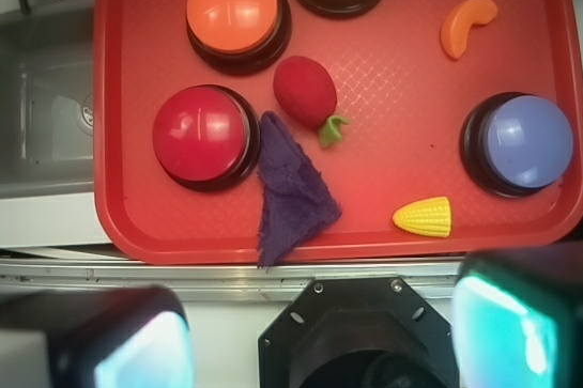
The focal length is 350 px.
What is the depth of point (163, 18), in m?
0.299
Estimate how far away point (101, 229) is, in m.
0.293
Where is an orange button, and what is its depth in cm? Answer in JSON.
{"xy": [231, 15], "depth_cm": 26.7}
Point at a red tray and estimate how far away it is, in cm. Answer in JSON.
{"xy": [408, 96], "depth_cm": 29.7}
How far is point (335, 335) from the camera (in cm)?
22.8
